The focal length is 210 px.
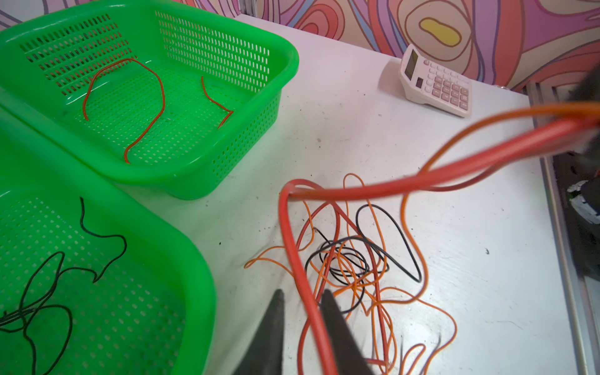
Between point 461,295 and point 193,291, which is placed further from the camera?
point 461,295

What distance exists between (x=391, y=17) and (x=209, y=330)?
633 mm

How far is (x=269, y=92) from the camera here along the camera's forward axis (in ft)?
0.78

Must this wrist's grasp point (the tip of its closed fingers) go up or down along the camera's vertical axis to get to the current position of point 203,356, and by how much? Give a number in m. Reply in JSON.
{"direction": "down", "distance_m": 0.034}

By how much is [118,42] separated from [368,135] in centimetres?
46.7

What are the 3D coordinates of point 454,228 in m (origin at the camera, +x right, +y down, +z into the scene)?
(0.190, 0.052, 0.261)

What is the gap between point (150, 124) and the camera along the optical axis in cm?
32.5

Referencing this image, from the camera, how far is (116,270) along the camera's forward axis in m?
0.21

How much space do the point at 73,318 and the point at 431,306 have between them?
342 millimetres

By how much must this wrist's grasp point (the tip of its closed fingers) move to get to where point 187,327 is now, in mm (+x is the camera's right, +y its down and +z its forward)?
(-62, 23, 21)

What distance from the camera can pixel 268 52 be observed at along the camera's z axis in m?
0.31

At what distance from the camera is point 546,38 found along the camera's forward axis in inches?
15.73

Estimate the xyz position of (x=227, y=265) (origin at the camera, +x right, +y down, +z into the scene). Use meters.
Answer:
(-0.080, 0.082, 0.226)

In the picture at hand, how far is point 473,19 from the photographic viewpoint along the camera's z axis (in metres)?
0.43

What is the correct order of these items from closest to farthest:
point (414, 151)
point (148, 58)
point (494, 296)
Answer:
point (494, 296) → point (414, 151) → point (148, 58)

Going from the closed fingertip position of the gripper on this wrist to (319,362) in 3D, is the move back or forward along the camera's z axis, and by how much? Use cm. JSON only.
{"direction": "back", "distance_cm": 3.6}

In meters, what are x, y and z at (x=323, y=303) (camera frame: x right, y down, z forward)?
(0.009, 0.045, 0.084)

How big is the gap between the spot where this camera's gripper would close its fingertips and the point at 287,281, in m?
0.13

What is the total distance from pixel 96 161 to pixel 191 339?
157 mm

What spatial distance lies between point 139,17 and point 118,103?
15.4 cm

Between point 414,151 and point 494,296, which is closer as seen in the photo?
point 494,296

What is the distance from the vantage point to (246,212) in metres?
0.26

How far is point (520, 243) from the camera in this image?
254 millimetres

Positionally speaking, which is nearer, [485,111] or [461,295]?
[461,295]

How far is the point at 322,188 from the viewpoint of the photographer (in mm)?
282

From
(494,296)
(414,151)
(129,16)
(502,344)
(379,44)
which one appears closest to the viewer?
(502,344)

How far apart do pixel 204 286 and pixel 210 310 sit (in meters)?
0.01
